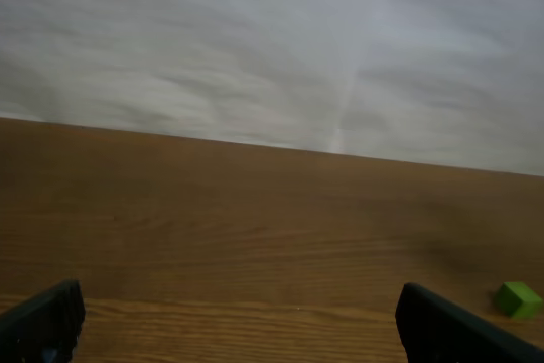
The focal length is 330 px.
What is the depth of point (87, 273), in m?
0.317
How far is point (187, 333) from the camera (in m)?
0.278
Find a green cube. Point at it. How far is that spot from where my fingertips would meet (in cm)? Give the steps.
Where the fingertips would meet: pixel (236, 303), depth ≈ 9.6 cm
Green cube: pixel (519, 299), depth ≈ 34.2 cm
Forward = object depth - fingertip depth = 34.2 - 9.6 = 24.6 cm
Right of the fingertips ≈ 30.0 cm
Down from the fingertips ≈ 8.8 cm
Straight-line distance = √(forward² + right² + down²) = √(24.6² + 30.0² + 8.8²) = 39.8 cm
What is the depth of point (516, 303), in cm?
34.4
